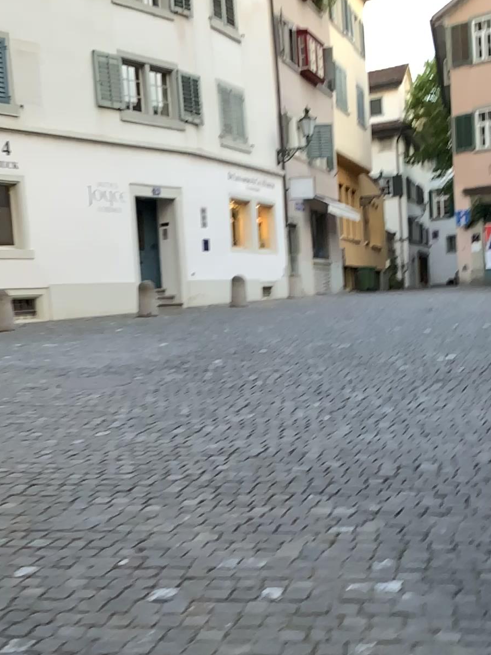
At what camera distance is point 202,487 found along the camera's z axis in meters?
4.86

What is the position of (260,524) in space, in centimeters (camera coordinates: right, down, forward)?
(7, 95, 416)

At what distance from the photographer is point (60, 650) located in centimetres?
294

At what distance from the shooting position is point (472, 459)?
16.1 feet

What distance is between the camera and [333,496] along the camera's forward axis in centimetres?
452

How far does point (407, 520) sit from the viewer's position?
4.04m

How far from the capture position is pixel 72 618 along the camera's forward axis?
3.21 metres

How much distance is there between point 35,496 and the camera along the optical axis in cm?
489

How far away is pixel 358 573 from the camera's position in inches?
135

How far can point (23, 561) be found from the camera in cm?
387
